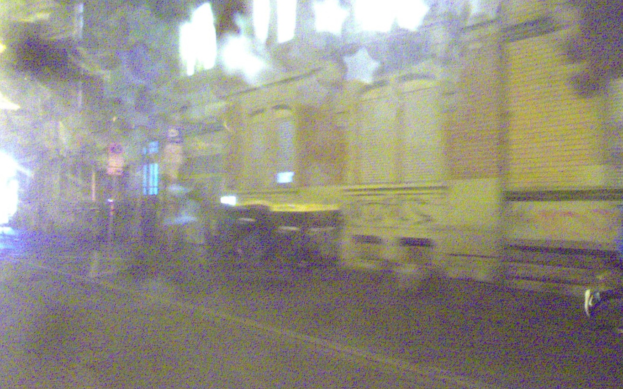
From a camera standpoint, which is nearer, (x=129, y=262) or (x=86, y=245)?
(x=129, y=262)

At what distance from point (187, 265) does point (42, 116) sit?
65.3ft

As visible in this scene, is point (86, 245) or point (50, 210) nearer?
point (86, 245)

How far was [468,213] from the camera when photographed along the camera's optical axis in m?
7.73

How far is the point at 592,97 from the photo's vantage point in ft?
20.8

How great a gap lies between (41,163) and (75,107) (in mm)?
5016

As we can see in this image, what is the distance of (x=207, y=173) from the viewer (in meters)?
12.1

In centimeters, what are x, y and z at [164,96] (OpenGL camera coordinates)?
(-495, 326, -1601)

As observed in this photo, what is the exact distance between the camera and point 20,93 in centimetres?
2756

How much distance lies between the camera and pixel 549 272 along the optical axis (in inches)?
264

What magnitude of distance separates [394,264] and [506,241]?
7.17 ft

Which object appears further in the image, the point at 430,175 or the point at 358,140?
the point at 358,140

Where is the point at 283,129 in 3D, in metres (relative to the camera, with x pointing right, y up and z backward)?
(-0.70, 1.64, -11.86)

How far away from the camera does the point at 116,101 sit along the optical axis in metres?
17.3

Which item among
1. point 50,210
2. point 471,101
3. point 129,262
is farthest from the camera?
point 50,210

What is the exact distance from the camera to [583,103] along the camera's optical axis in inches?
253

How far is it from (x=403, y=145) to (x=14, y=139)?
30169 mm

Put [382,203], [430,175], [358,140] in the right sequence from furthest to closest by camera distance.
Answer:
1. [358,140]
2. [382,203]
3. [430,175]

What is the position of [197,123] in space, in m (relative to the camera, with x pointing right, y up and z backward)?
(-3.48, 2.15, -14.45)

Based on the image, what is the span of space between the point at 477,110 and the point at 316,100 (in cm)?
399

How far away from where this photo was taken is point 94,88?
2068cm

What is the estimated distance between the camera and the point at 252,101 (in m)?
12.5

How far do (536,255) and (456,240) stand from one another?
132 cm
